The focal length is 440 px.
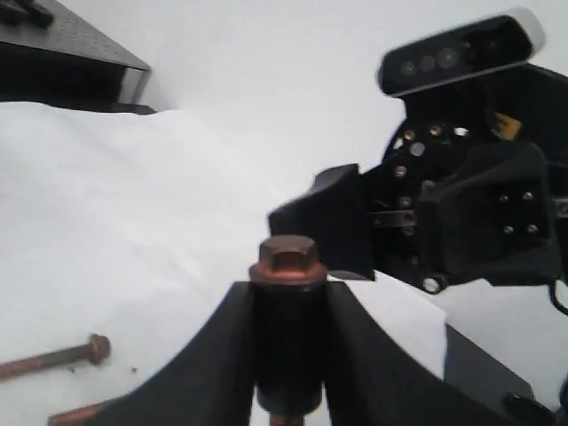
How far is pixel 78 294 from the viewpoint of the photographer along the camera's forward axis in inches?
13.31

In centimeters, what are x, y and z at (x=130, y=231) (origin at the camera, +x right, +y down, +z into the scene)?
(-15.5, 3.7, 44.1)

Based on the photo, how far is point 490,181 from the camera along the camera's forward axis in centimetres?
17.0

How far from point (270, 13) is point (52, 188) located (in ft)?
1.50

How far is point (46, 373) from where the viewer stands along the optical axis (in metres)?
0.27

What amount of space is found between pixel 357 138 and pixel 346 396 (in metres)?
0.64

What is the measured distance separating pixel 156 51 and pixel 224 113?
17.9 centimetres

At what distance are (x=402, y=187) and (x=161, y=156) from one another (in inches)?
19.15

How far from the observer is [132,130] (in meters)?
0.66

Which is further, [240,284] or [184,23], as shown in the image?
[184,23]

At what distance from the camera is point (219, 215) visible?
22.59 inches

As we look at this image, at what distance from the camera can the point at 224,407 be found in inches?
2.54

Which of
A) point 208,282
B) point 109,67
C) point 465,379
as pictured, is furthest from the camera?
point 109,67

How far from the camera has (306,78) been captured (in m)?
0.72

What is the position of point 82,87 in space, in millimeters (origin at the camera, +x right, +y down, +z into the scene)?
(-323, -171, 709)

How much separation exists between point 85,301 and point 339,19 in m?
0.55

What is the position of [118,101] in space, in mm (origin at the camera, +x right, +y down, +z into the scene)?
(-301, -168, 800)

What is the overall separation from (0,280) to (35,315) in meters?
0.04

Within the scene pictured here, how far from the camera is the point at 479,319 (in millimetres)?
683

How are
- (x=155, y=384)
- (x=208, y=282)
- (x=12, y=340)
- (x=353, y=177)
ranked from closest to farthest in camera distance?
(x=155, y=384), (x=353, y=177), (x=12, y=340), (x=208, y=282)

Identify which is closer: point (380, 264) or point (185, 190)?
point (380, 264)

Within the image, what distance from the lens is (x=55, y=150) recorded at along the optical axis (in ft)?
1.64
